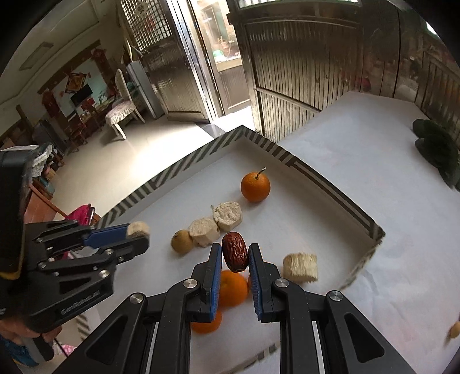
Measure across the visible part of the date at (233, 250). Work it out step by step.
Physical size ≈ 2.8 cm
Edge pixels: (229, 232), (240, 272)
Size in the image = sqrt((240 - 229)^2 + (272 - 232)^2) = 41 px
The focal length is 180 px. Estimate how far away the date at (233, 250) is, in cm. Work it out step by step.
Depth = focal length * physical size / size in the image = 180 * 2.8 / 41 = 12.3 cm
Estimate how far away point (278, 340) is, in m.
0.116
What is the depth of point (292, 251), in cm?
15.9
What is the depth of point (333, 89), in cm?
48.7
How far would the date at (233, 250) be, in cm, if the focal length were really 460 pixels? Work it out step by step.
Depth = focal length * physical size / size in the image = 460 * 2.8 / 41 = 31.4 cm
